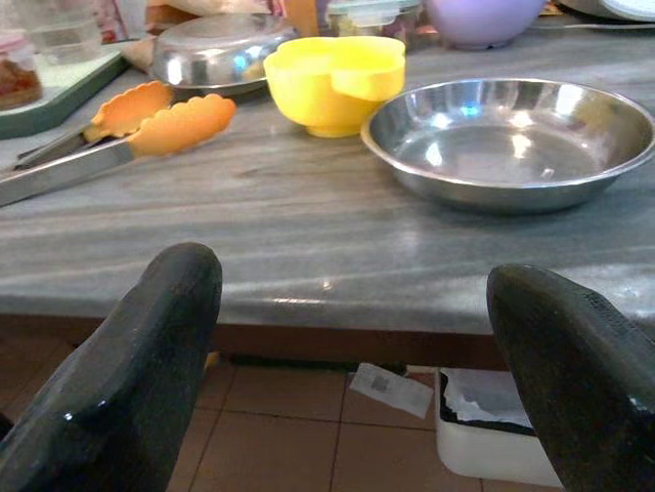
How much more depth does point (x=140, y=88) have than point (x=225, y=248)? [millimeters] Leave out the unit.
152

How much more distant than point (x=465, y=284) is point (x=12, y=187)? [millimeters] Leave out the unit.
102

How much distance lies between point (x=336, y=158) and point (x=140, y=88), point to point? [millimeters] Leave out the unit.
211

